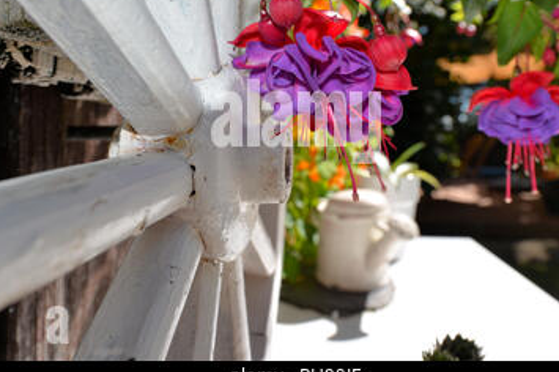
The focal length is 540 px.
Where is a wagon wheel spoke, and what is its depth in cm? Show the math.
Location: (145, 295)
Edge pixels: (109, 358), (188, 226)
Span in the image = √((188 − 109)² + (358 − 226)²) = 154 px
Actual span ≈ 7.2 cm
Depth = focal length × actual span ÷ span in the image = 540 × 7.2 ÷ 154 = 25.2 cm
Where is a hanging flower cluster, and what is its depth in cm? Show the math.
Location: (325, 66)
Edge pixels: (246, 27), (402, 109)
Span in the image = √((402 − 246)² + (109 − 27)²) = 176 px
Actual span ≈ 7.8 cm
Depth = focal length × actual span ÷ span in the image = 540 × 7.8 ÷ 176 = 23.9 cm
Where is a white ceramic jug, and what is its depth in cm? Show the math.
Location: (359, 240)
Edge pixels: (337, 287), (381, 193)
Span in the image = √((381 − 337)² + (287 − 193)²) = 104 px
Actual span ≈ 14.4 cm
Depth = focal length × actual span ÷ span in the image = 540 × 14.4 ÷ 104 = 74.8 cm
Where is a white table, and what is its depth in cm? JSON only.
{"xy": [447, 309], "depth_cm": 71.5}
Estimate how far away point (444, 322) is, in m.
0.677
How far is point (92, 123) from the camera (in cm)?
47.8
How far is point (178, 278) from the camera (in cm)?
26.1
